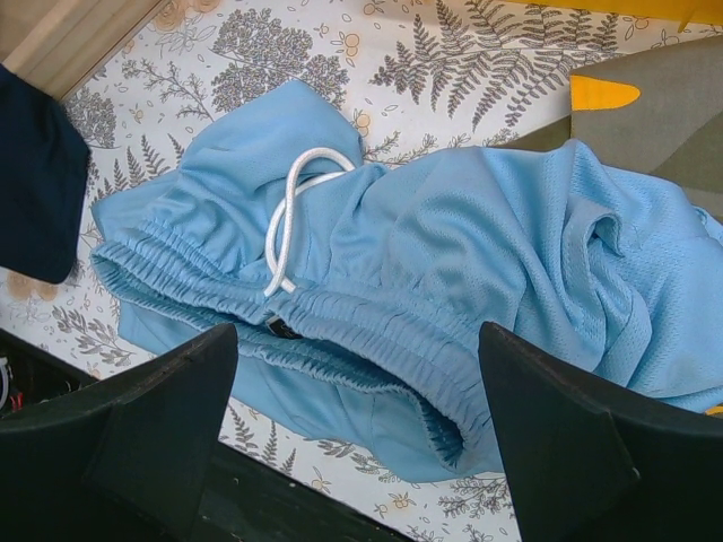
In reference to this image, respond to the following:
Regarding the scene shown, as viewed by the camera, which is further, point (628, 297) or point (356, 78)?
point (356, 78)

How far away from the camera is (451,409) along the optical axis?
0.18m

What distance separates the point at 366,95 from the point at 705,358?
0.25 m

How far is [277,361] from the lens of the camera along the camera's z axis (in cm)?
24.5

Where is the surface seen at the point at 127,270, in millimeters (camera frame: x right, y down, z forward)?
(-164, -4, 307)

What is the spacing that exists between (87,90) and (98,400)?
43.5 centimetres

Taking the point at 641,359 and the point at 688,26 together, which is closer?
the point at 641,359

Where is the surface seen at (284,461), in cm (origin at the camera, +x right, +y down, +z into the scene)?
(-5.9, 14.1, 33.8)

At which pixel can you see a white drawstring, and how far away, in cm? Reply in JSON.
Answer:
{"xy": [289, 204], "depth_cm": 27.3}

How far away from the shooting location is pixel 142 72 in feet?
1.27

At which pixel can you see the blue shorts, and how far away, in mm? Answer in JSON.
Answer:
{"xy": [452, 260], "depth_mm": 206}

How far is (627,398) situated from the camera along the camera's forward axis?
8.4cm

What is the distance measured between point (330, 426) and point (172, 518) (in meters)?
0.21

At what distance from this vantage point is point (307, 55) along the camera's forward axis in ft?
1.08

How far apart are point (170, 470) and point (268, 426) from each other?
258 mm

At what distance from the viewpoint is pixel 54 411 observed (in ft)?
0.24

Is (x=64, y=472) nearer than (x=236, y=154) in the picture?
Yes

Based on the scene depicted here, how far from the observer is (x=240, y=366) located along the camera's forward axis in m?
0.34

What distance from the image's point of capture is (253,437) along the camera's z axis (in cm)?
34.7
